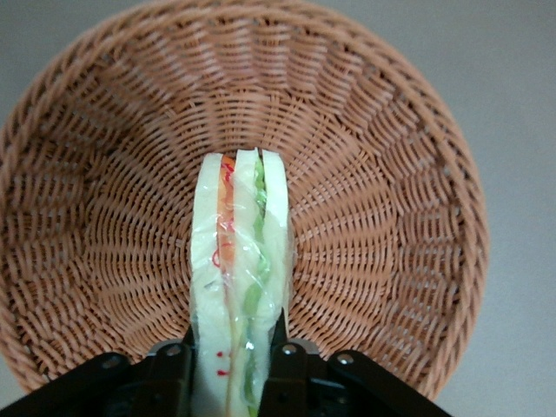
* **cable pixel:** can't see any cable
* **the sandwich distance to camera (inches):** 5.9
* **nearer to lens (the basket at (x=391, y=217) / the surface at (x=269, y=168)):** surface at (x=269, y=168)
